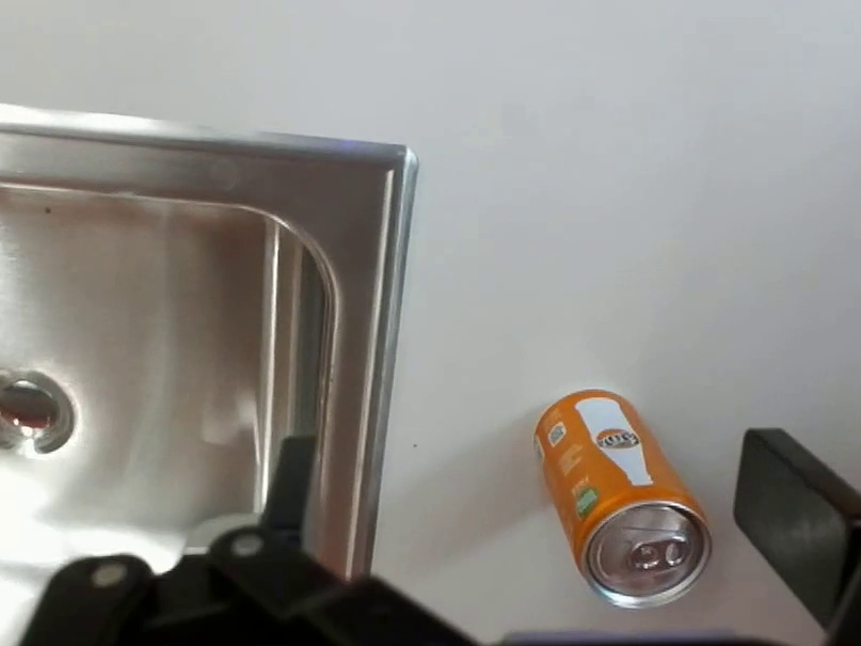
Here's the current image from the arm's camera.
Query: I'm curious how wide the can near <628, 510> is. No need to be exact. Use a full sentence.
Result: The estimated width of the can near <628, 510> is 5 centimetres.
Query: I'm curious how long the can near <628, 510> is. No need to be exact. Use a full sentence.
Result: Lengthwise, the can near <628, 510> comes in at around 11 centimetres.
